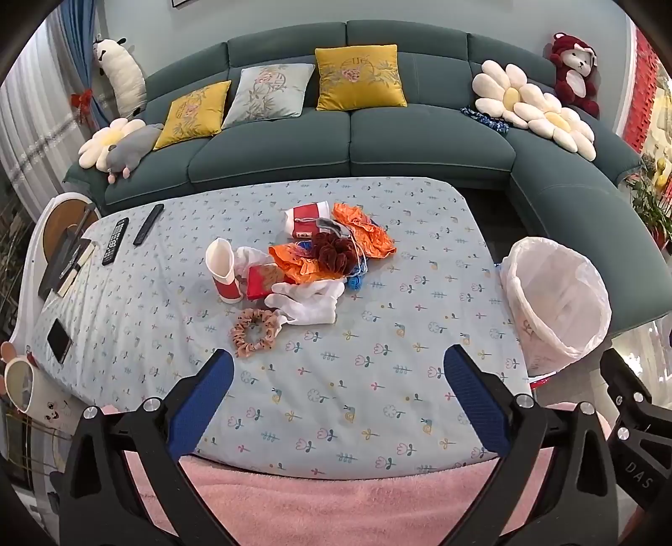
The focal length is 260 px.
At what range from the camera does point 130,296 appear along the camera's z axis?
424mm

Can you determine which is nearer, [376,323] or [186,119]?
[376,323]

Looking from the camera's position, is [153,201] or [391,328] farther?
[153,201]

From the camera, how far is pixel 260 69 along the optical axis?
1.01m

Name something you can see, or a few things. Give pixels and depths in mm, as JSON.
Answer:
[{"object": "lined bin", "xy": [558, 303], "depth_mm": 418}, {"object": "teal sofa", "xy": [348, 139], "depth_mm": 893}, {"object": "table", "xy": [293, 398], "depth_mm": 301}]

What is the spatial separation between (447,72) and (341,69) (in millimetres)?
599

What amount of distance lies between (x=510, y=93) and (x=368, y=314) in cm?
153.2

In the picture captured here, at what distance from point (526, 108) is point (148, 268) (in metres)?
1.73

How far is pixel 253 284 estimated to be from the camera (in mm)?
380

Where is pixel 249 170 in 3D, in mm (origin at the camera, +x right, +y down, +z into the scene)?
(-347, -404, 928)

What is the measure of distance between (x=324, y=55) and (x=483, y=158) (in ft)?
3.08

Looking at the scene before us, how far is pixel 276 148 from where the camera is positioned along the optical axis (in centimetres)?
90.5

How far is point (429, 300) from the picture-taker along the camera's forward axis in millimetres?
375

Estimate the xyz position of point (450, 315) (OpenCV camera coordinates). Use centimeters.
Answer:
(16.8, 6.3, 35.5)

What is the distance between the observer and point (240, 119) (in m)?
1.04

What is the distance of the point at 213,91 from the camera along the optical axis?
105.9 cm

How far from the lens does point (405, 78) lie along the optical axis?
1046mm

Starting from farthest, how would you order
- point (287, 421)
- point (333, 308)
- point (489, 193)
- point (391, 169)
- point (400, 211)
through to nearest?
point (489, 193) > point (391, 169) > point (400, 211) > point (333, 308) > point (287, 421)
